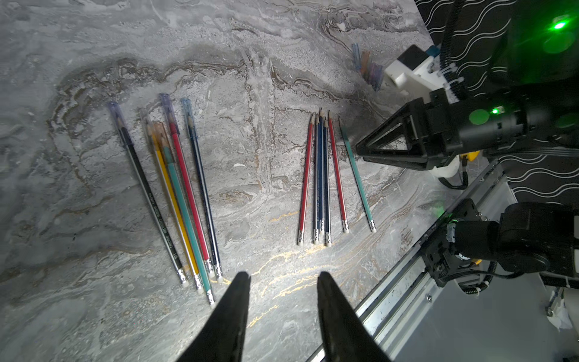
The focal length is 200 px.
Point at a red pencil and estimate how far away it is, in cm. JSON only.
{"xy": [310, 128], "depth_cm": 31.0}
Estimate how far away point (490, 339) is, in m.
0.380
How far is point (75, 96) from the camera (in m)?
0.210
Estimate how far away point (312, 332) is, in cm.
25.9
